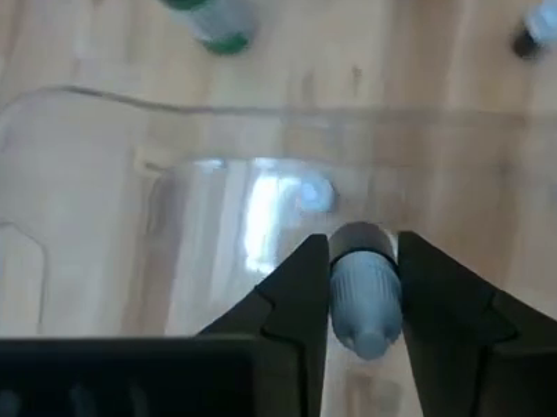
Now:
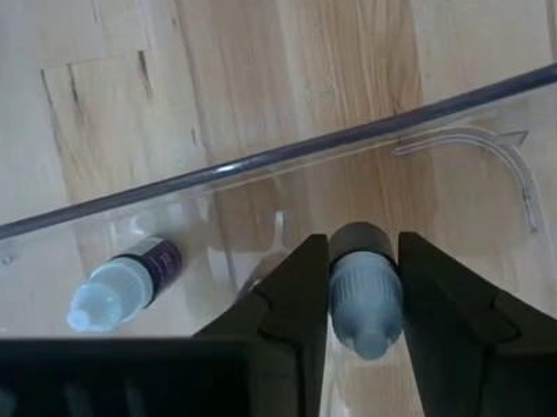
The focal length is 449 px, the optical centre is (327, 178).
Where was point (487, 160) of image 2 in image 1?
[554, 203]
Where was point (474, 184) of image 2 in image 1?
[542, 216]
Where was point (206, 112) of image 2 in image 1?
[386, 117]
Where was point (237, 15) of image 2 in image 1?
[425, 68]
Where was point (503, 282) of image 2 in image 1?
[544, 288]
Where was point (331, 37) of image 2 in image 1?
[478, 98]
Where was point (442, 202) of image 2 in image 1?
[518, 221]
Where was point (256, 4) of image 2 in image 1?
[439, 66]
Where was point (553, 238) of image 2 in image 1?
out of view
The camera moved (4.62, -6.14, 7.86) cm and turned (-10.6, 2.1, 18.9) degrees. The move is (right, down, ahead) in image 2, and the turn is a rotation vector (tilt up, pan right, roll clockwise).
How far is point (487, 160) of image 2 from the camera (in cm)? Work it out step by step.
In image 1: (554, 203)
Lens distortion: small
Corrected for the turn = (554, 203) rotated by (10.6, -2.1, -18.9) degrees = (521, 48)
Disparity in y = 48 - 160 = -112 px
Pixels from centre = 48 - 178 = -130 px
Depth = (focal length * move down - pixels from centre * move ahead) / disparity = (449 * (-6.14) - (-130) * 7.86) / (-112) = (-2756.86 - (-1021.8)) / (-112) = -1735.06 / (-112) = 15.5 cm
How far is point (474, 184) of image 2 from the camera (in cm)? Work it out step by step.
In image 1: (542, 216)
Lens distortion: small
Corrected for the turn = (542, 216) rotated by (10.6, -2.1, -18.9) degrees = (513, 65)
Disparity in y = 65 - 184 = -119 px
Pixels from centre = 65 - 178 = -113 px
Depth = (focal length * move down - pixels from centre * move ahead) / disparity = (449 * (-6.14) - (-113) * 7.86) / (-119) = (-2756.86 - (-888.18)) / (-119) = -1868.68 / (-119) = 15.7 cm
